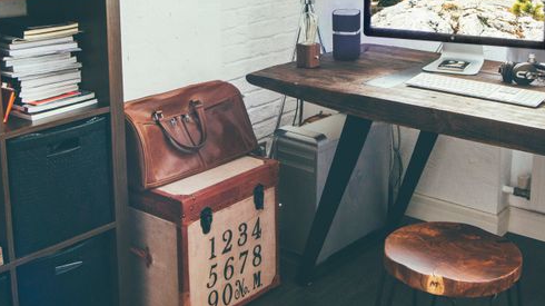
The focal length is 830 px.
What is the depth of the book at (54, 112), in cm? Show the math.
Opposite edges: (11, 115), (98, 102)
Actual size ≈ 26.0 cm
Size in the image = √((98 − 11)² + (115 − 102)²) = 88 px
Distance from the camera = focal length × actual size / size in the image = 830 × 26.0 / 88 = 245.2 cm
